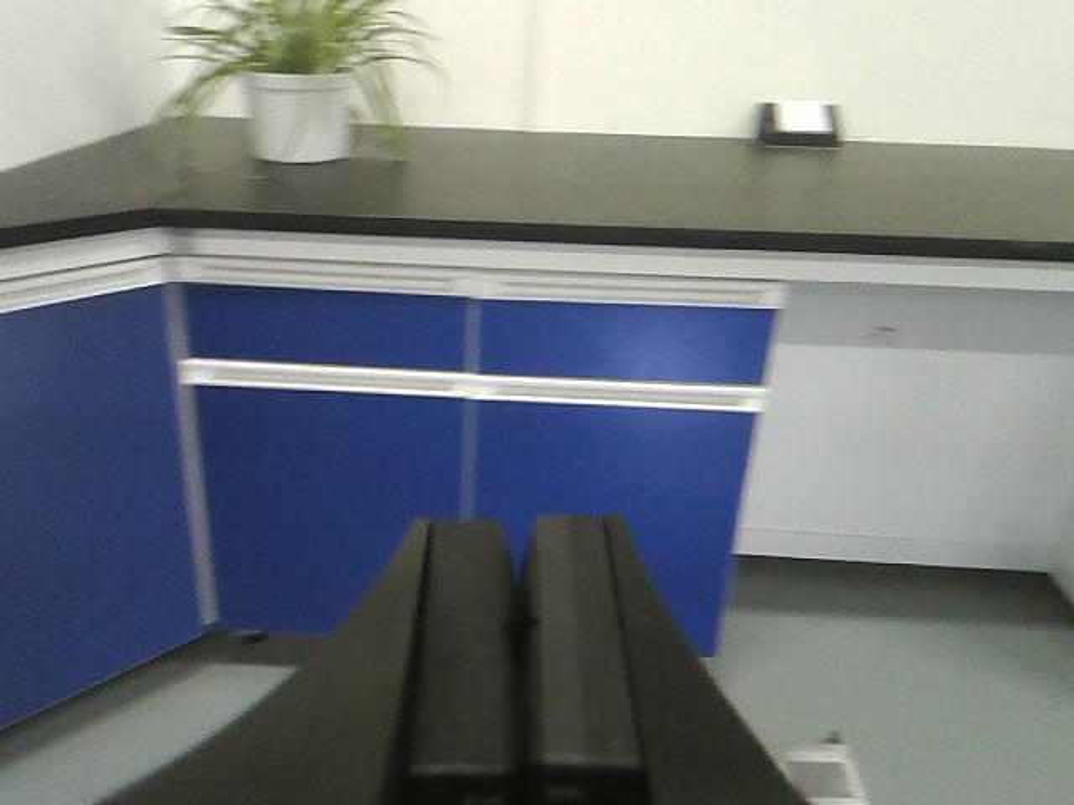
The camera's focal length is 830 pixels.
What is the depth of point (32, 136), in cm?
130.7
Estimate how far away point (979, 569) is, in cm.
168.4
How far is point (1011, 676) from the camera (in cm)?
141.1
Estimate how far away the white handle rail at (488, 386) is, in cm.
111.1
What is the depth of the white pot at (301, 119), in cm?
127.8
